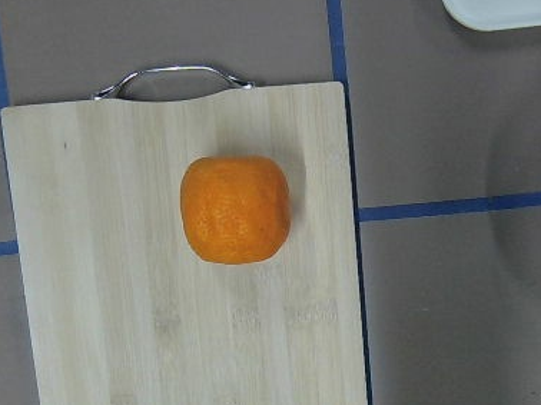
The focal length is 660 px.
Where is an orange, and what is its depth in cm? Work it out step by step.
Pixel: (235, 208)
Opposite edges: (235, 156), (235, 264)
Apparent size = 264 - 156 = 108 px
Real size ≈ 6.7 cm
Depth = focal length · real size / apparent size = 660 · 6.7 / 108 = 40.9 cm
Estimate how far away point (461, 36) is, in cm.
46.5
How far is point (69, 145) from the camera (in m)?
0.461
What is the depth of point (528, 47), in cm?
46.6
